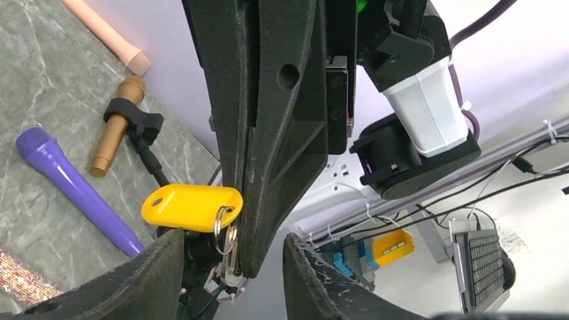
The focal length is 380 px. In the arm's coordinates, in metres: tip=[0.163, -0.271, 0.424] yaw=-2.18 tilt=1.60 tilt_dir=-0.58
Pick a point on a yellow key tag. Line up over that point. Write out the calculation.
Yellow key tag: at (182, 206)
Spot straight below the gripper: (228, 240)
Gap right in the image ≈ -0.017 m
Gap up in the image ≈ 0.012 m
Image right, in the arm's axes = (cos(yaw), sin(yaw)) = (cos(-2.18), sin(-2.18)) = (-0.572, -0.820)
Image up, in the arm's axes = (-sin(yaw), cos(yaw)) = (0.820, -0.572)
Move = gap right · image right + gap up · image up = -0.017 · (-0.572, -0.820) + 0.012 · (0.820, -0.572) = (0.020, 0.007) m
New position = tip + move = (0.163, -0.271) + (0.020, 0.007) = (0.183, -0.264) m
Length of the move = √(0.020² + 0.007²) = 0.021 m
Lined up before moving (within 0.02 m)? 0.021 ≥ 0.02, so no
